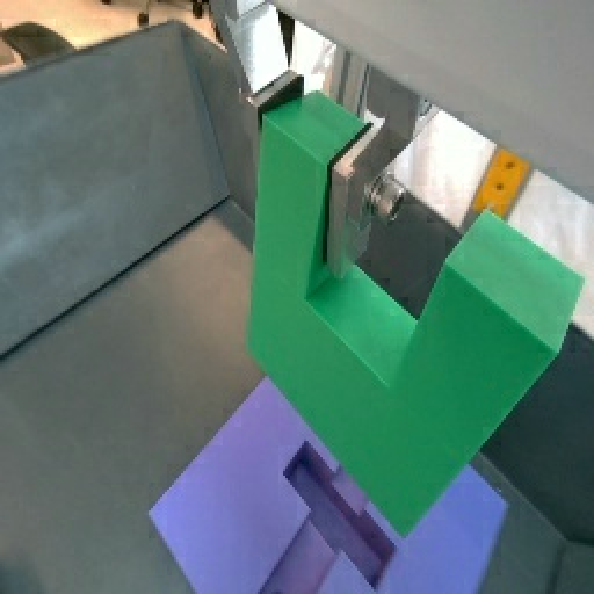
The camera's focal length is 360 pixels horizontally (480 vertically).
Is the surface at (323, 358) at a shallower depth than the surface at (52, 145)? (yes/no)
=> Yes.
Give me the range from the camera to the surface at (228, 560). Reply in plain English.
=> That's 0.290m.
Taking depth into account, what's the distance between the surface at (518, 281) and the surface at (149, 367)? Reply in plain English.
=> 0.402m or so.
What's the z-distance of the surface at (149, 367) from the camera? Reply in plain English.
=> The depth is 0.423m.
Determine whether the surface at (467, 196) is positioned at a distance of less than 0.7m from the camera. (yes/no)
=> Yes.
